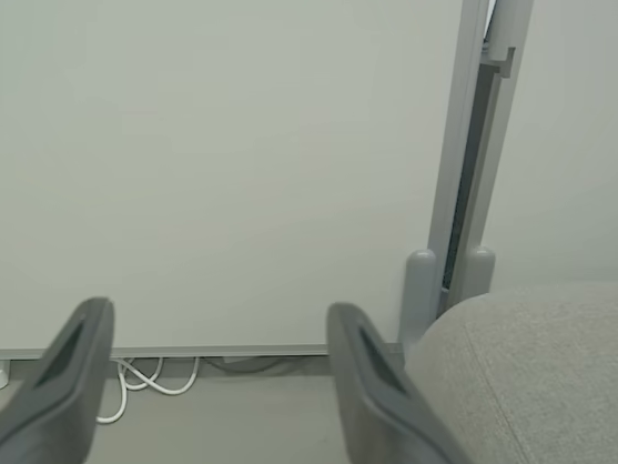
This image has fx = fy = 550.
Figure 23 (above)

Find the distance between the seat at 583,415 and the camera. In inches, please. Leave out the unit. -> 13.5
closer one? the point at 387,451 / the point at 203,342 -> point at 387,451
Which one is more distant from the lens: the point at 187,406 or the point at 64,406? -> point at 187,406
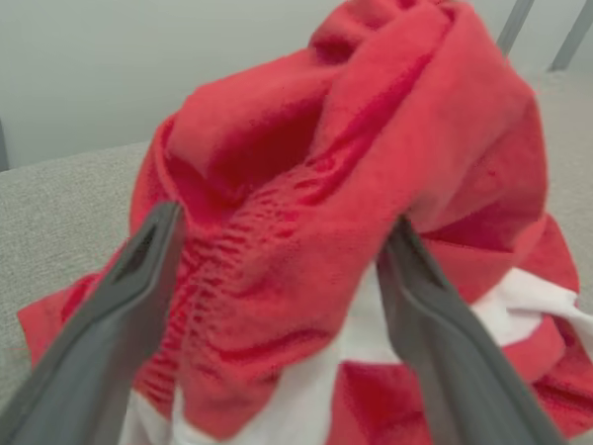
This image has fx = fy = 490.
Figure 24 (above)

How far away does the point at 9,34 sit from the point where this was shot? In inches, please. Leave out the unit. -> 18.8
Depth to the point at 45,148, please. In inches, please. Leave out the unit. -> 23.3
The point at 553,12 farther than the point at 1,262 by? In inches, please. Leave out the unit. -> 27.7
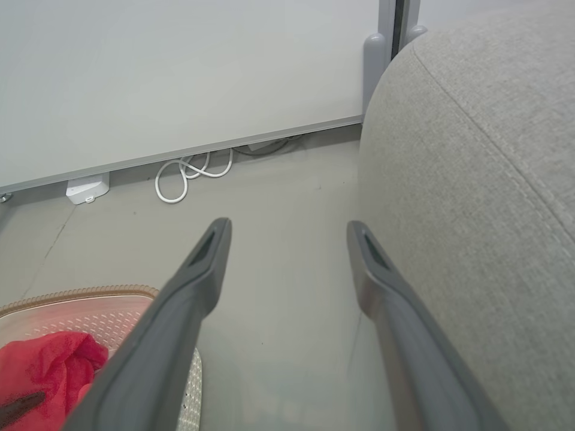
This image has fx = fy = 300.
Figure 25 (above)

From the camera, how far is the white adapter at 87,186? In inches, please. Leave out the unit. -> 28.1
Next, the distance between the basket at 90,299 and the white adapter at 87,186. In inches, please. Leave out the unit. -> 18.4
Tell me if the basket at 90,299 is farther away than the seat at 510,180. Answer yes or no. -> Yes
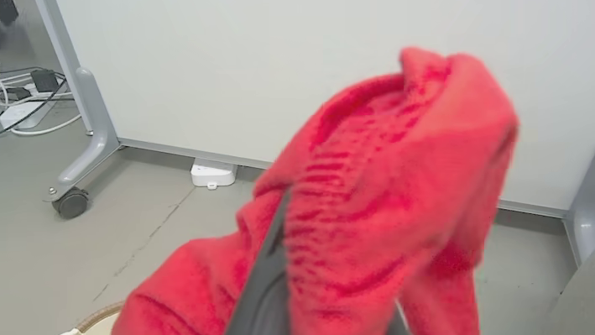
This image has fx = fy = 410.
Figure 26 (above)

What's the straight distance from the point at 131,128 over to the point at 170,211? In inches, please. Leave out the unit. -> 8.2
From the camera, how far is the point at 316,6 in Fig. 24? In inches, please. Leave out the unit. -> 27.1
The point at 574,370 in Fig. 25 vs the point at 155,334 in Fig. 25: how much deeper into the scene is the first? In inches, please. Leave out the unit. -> 1.4
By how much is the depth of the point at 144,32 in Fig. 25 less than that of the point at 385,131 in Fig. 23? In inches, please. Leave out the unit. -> 8.8
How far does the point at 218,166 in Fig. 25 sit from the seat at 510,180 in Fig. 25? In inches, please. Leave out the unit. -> 25.9
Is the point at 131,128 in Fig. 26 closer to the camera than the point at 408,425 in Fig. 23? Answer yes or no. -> No
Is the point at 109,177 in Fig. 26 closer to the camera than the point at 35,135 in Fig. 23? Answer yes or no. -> No
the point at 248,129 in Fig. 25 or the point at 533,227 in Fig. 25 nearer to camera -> point at 533,227 in Fig. 25
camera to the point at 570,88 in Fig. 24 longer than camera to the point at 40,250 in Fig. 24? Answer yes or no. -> Yes
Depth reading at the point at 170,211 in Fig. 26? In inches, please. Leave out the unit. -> 33.2
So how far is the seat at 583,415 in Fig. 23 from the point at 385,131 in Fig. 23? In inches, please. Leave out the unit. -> 17.3
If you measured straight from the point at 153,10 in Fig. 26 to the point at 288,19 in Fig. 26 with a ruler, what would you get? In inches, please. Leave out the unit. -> 9.4
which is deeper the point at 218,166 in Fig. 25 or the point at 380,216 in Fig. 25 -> point at 218,166 in Fig. 25
